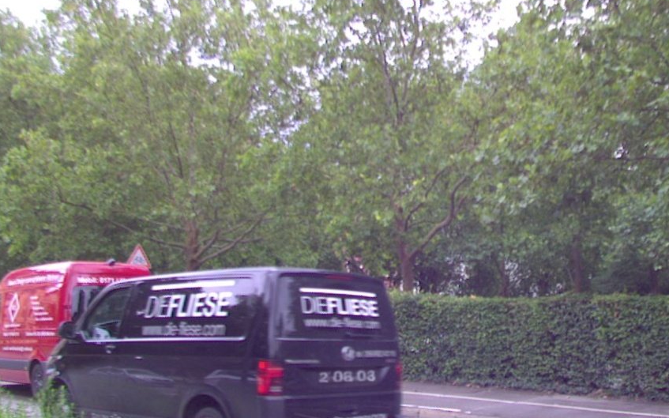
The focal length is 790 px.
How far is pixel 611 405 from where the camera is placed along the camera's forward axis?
493 inches

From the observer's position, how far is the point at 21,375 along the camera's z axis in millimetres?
15972

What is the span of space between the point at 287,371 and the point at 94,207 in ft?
90.6

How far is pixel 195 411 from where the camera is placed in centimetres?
735

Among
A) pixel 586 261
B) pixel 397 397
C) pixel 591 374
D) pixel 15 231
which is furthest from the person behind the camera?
pixel 586 261

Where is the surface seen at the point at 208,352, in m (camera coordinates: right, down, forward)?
(-1.15, 1.29, 7.42)

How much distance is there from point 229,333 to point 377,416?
1601 millimetres

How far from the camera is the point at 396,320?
6766 mm

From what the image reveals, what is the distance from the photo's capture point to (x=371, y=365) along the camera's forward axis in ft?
20.6

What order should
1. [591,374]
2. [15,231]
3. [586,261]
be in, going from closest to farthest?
[591,374] → [15,231] → [586,261]

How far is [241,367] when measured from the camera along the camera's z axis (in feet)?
22.6

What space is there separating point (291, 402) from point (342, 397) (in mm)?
453

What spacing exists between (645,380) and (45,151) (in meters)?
21.2

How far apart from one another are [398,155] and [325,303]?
13074 millimetres

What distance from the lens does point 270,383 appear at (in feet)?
21.7

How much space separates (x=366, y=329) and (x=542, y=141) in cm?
986

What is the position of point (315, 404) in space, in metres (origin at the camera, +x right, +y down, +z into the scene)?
(-0.15, 1.50, 6.22)

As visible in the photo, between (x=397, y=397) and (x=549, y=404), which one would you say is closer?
(x=397, y=397)

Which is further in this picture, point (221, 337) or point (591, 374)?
point (591, 374)

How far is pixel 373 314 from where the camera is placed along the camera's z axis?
6501 mm

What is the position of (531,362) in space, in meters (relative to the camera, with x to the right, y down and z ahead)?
(3.85, 2.90, 14.92)

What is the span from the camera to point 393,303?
6619mm
